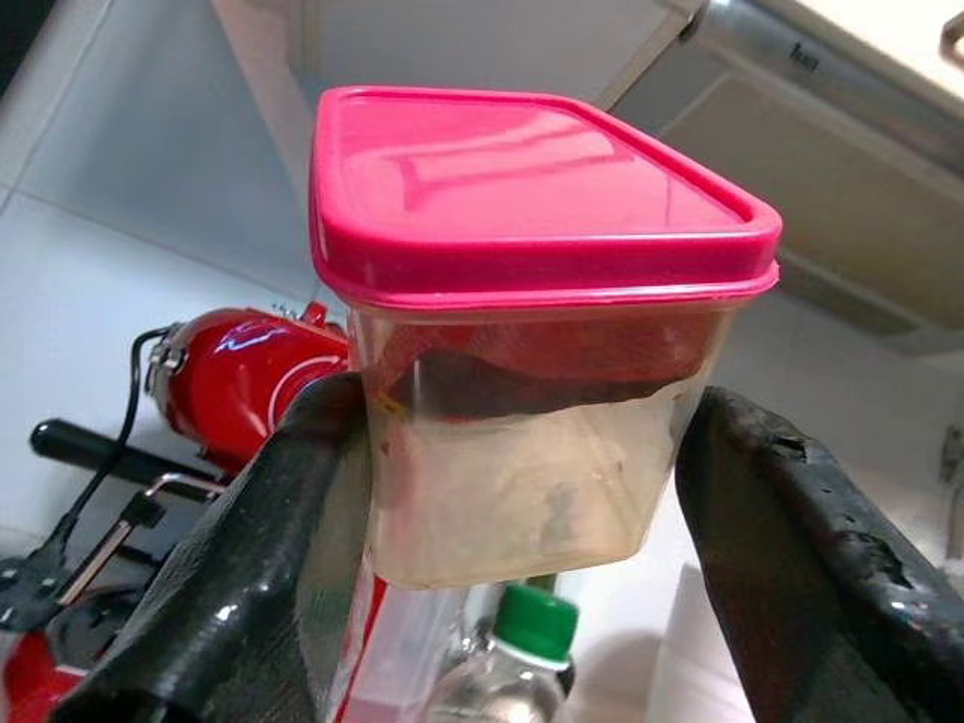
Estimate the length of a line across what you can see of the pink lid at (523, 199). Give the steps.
Real span ≈ 6.1 cm
Edges: (311, 199), (756, 199)
Apparent span = 756 - 311 = 445 px
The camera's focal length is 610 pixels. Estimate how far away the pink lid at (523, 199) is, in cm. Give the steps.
Depth = focal length * real span / apparent span = 610 * 6.1 / 445 = 8.4 cm
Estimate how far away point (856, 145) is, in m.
0.518
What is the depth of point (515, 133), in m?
0.121
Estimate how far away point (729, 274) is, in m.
0.075
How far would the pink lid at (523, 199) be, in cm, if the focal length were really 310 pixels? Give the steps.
Depth = focal length * real span / apparent span = 310 * 6.1 / 445 = 4.2 cm
